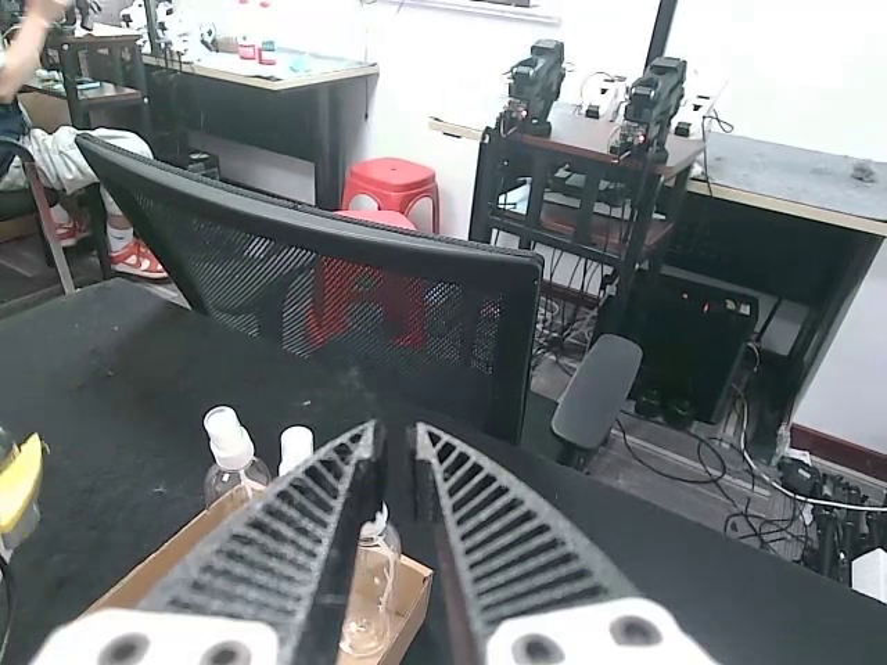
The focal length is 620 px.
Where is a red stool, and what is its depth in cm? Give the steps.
Position in the image: (395, 183)
Opposite edges: (348, 178), (438, 201)
Size in the image = √((438 − 348)² + (201 − 178)²) = 93 px
Real size ≈ 28.8 cm
Depth = focal length × real size ÷ size in the image = 620 × 28.8 ÷ 93 = 192.0 cm
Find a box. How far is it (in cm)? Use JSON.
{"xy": [413, 578], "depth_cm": 37.7}
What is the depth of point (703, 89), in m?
1.384
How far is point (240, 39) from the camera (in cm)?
195.7
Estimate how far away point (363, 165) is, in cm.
197.9
